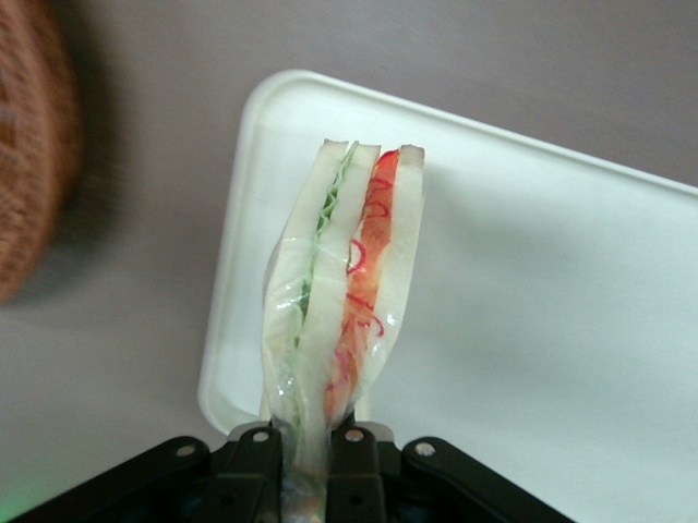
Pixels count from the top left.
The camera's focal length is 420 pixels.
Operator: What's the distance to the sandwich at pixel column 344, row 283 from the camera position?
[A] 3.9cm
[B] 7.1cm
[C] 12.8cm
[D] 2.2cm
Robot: C
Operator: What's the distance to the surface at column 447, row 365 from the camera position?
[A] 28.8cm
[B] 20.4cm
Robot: A
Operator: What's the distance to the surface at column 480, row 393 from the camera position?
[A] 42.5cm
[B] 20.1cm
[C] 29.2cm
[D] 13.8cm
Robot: C
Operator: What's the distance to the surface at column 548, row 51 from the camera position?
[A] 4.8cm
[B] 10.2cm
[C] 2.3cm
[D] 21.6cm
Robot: D
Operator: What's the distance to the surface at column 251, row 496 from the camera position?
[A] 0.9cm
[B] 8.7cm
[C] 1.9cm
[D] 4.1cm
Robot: B
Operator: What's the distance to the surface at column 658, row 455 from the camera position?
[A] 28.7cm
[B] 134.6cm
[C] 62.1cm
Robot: A
